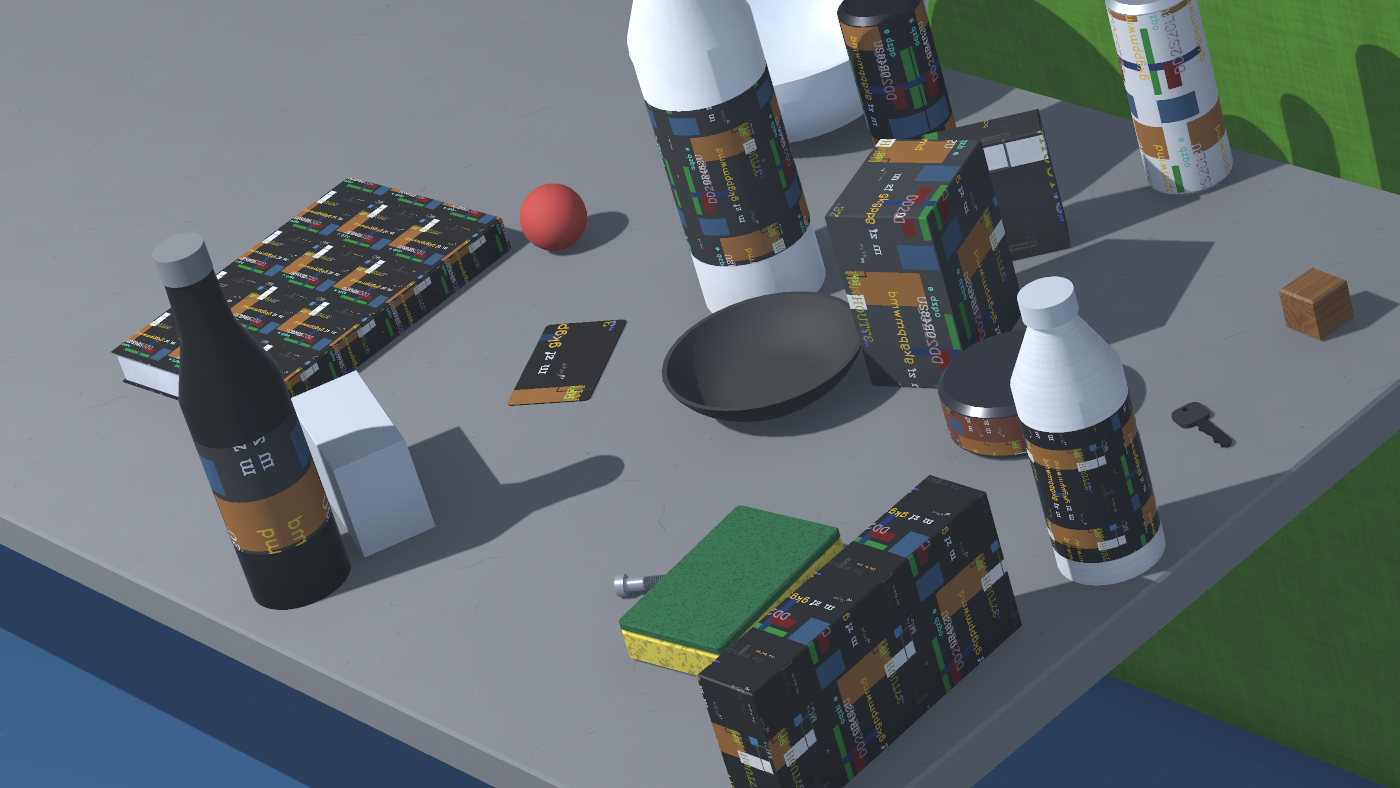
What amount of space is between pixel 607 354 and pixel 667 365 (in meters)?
0.09

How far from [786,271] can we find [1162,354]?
25.6cm

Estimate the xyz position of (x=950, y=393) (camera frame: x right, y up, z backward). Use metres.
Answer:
(0.141, 0.000, -2.514)

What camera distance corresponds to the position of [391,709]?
246.7 cm

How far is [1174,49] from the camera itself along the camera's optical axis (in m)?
2.64

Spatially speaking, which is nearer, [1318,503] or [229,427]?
[229,427]

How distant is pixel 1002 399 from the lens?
2.50 m

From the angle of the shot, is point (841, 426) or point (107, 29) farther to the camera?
point (107, 29)

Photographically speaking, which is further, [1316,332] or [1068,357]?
[1316,332]

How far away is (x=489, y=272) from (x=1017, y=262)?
359 mm

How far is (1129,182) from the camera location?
2725mm

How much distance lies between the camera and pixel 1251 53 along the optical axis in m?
2.81

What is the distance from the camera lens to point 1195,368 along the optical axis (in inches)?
99.84

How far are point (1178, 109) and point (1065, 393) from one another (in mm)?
388

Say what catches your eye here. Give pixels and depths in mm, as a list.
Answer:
- book (335,284): 2823 mm
- block (363,464): 2565 mm

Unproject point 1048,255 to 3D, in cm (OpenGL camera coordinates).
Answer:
(20.9, 8.3, -267.8)

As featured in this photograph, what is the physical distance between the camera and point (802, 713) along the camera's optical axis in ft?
7.41

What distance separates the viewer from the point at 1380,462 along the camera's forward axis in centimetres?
294.8
